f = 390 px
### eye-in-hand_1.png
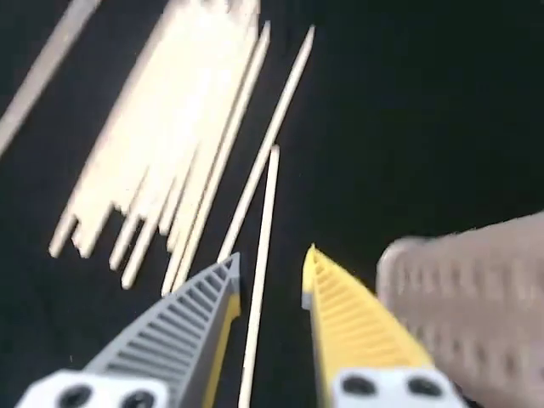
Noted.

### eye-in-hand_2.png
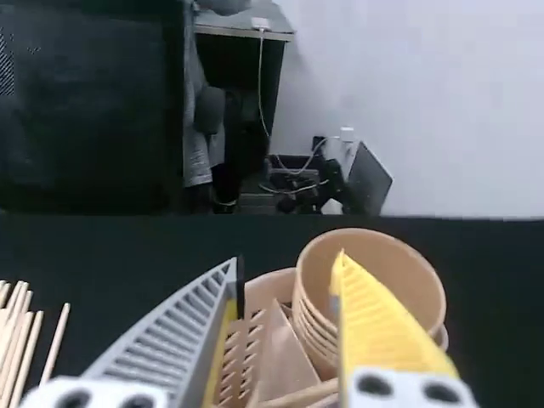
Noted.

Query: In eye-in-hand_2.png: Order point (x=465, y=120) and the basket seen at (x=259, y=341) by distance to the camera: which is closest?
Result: The basket seen at (x=259, y=341) is nearer.
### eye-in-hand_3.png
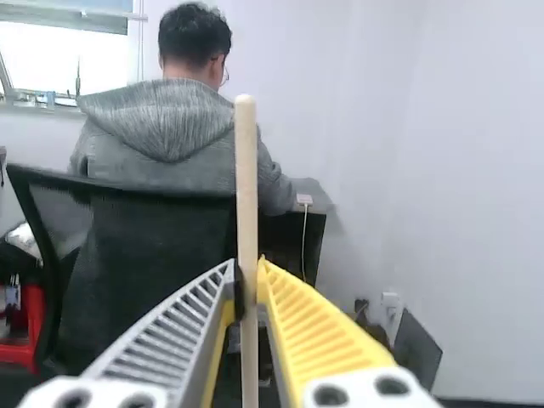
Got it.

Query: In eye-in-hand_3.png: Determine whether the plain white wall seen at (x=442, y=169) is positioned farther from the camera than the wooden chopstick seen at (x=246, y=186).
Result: yes
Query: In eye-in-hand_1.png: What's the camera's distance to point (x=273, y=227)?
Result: 23.6cm, roughly.
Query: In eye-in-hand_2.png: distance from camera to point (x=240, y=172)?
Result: Around 157.5cm.
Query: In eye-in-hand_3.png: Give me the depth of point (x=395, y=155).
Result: Maybe 157.6cm.
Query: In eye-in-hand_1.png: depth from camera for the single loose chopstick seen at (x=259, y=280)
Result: Roughly 22.9cm from the viewpoint.
